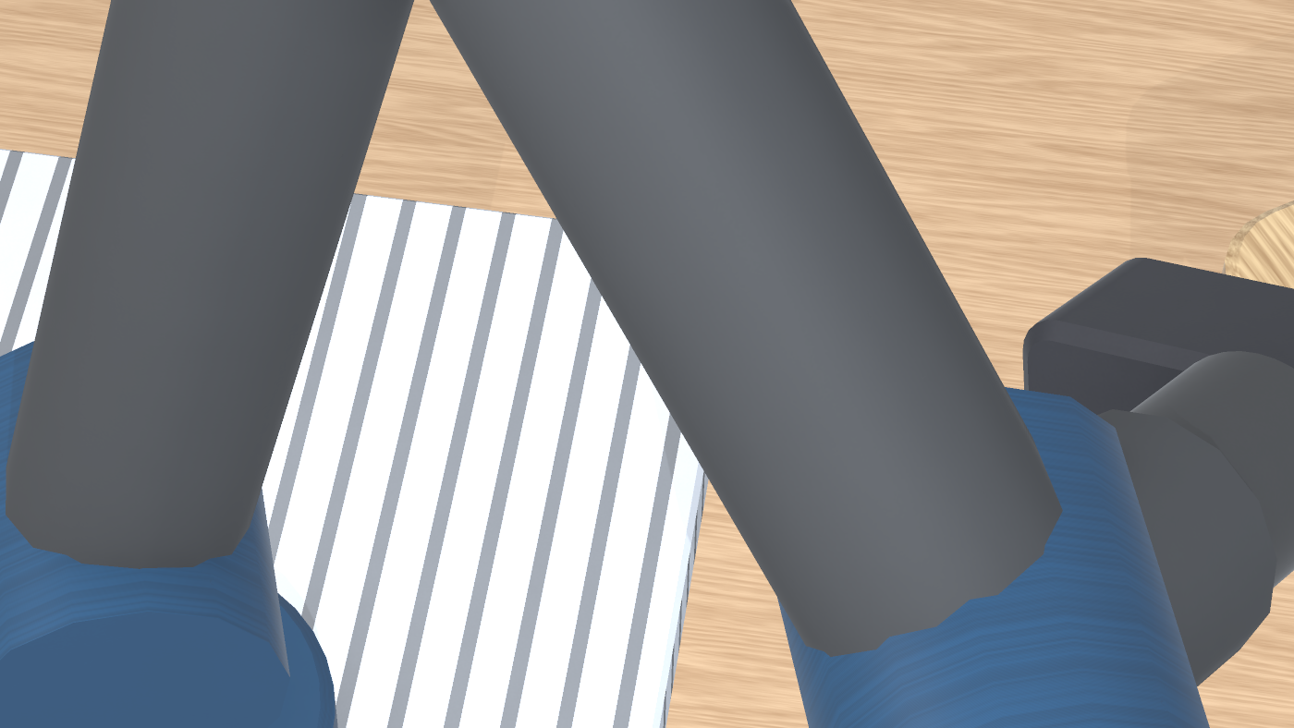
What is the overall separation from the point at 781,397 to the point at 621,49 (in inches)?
3.19

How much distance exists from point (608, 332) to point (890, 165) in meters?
1.257

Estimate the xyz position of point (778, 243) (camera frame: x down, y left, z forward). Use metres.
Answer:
(-0.025, -0.027, 0.771)

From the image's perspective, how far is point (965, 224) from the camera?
2.416 metres

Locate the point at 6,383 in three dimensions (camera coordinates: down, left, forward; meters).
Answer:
(0.005, 0.171, 1.007)

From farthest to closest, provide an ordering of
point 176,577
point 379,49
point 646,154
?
point 176,577, point 379,49, point 646,154

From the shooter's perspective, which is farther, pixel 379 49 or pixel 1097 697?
pixel 379 49

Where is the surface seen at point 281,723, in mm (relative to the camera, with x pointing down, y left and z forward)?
(103, 104, 1075)

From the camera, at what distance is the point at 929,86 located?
248.4cm

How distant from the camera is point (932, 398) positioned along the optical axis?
2.585ft

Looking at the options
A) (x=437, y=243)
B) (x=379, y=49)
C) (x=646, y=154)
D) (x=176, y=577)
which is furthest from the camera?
(x=437, y=243)

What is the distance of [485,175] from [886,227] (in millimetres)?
1657

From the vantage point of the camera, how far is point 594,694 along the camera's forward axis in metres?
1.123

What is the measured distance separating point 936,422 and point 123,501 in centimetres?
24.8

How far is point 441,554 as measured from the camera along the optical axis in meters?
1.152

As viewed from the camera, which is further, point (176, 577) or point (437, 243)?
point (437, 243)

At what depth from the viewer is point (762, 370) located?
2.557 feet

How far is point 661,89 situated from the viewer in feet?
2.493

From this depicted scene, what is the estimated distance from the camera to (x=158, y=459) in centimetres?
93.0

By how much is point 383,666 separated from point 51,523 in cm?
18.7

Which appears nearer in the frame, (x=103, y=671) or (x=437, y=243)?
(x=103, y=671)

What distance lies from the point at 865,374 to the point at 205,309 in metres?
0.183

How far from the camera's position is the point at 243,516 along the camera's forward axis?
0.974 metres
